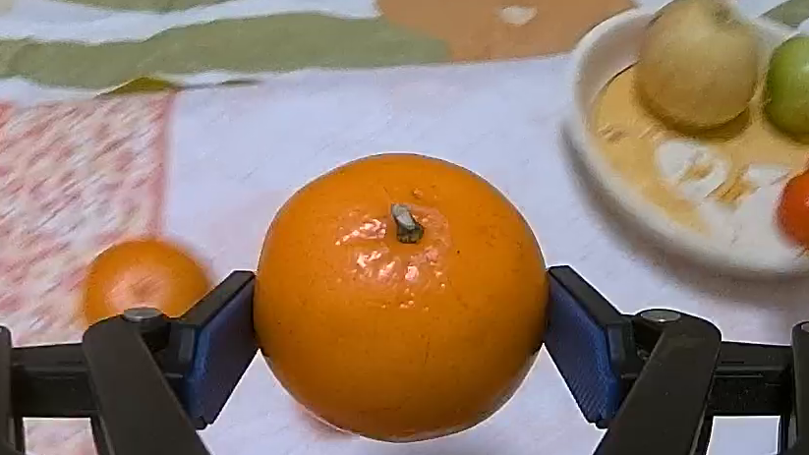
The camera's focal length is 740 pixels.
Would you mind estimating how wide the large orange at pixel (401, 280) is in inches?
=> 2 in
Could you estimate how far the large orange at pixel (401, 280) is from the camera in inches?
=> 5 in
